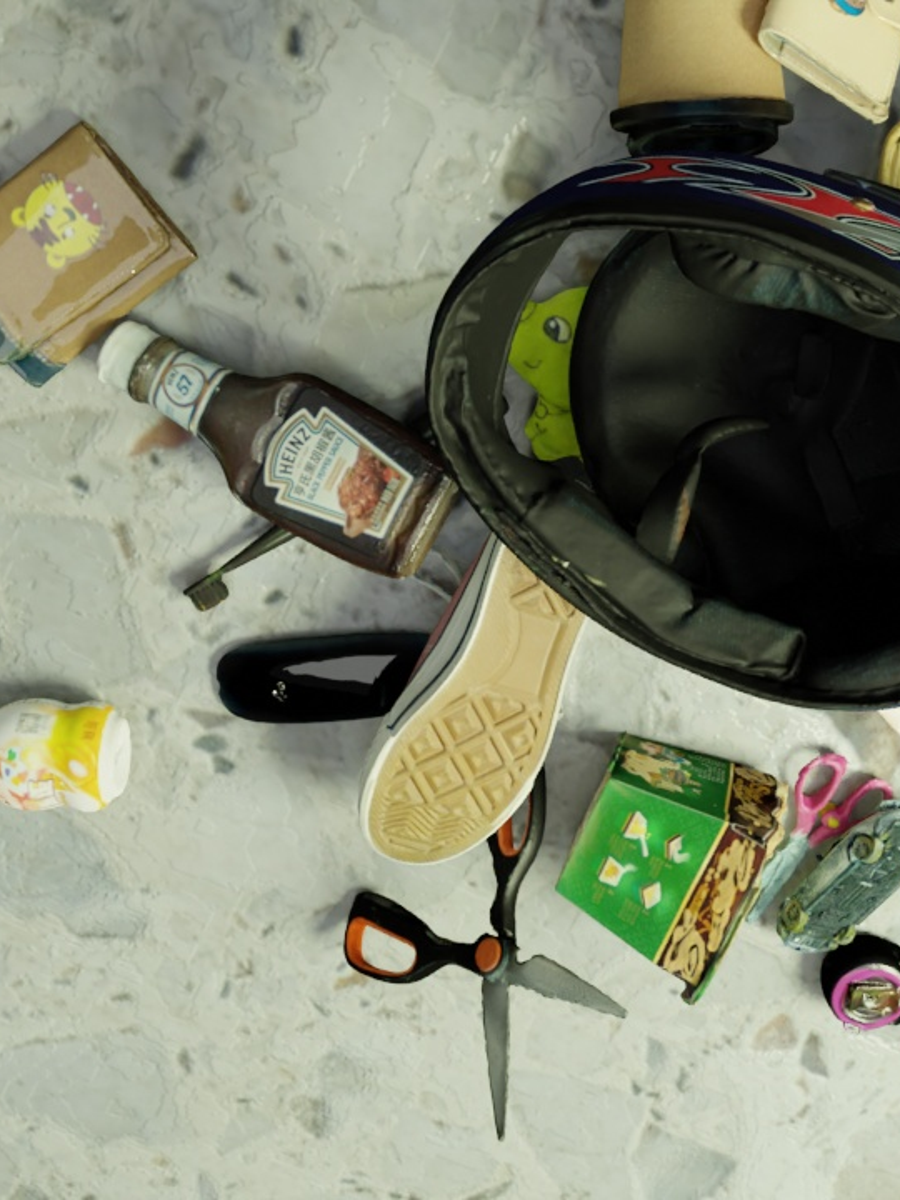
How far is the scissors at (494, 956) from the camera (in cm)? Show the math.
Edges: (353, 900), (505, 1133)
Real size across the view ≈ 15.9 cm
Apparent size = √((505 - 353)² + (1133 - 900)²) = 278 px
Focal length ≈ 1530 px
Distance from the camera = focal length · real size / apparent size = 1530 · 15.9 / 278 = 87.5 cm
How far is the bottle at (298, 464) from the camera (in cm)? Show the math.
Edges: (101, 345), (441, 528)
Real size across the view ≈ 20.4 cm
Apparent size = √((441 - 101)² + (528 - 345)²) = 386 px
Distance from the camera = focal length · real size / apparent size = 1530 · 20.4 / 386 = 80.9 cm
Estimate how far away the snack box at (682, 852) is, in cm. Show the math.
Edges: (777, 781), (682, 997)
Real size across the view ≈ 13.9 cm
Apparent size = √((777 - 682)² + (997 - 781)²) = 236 px
Distance from the camera = focal length · real size / apparent size = 1530 · 13.9 / 236 = 90.1 cm
